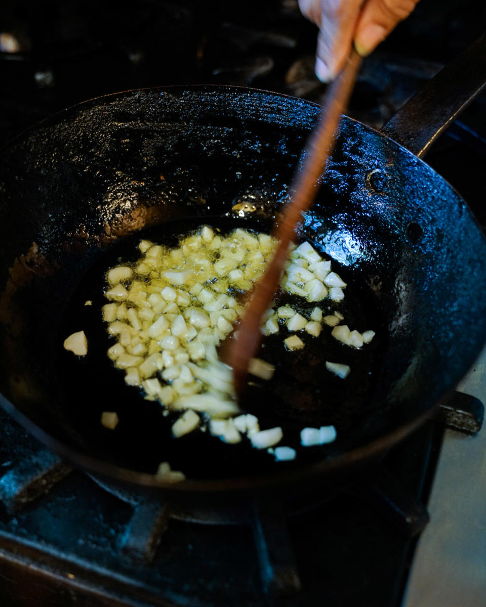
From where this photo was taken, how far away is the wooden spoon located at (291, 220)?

around 41.6 centimetres

